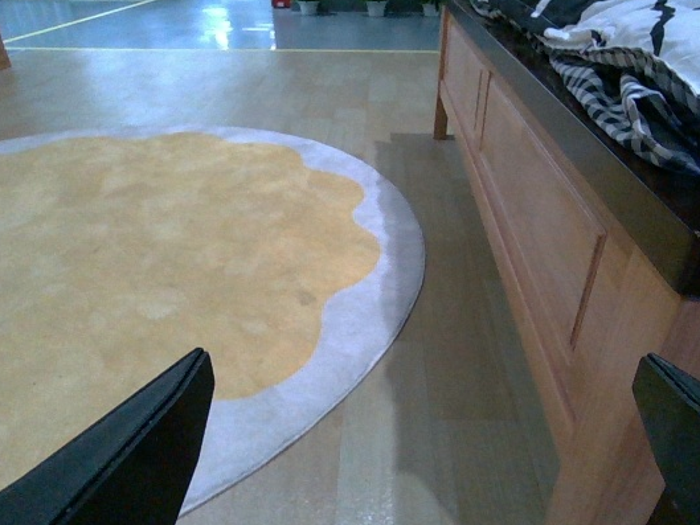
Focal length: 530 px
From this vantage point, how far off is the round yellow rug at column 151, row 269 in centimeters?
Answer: 102.6 centimetres
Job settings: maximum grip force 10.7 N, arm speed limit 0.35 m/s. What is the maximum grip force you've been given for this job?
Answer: The maximum grip force for this job is 10.7 N.
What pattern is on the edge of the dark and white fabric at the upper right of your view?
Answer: A checked pattern
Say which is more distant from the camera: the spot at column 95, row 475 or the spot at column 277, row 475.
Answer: The spot at column 277, row 475
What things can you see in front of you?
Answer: I can see a rug, a wooden piece of furniture with fabric on top, a wood-look floor, some pots in the background and my two gripper fingers.
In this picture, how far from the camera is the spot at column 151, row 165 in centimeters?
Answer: 148.6 centimetres
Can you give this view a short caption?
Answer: A robot gripper looks over a round rug beside a long wooden furniture piece in a large indoor space.
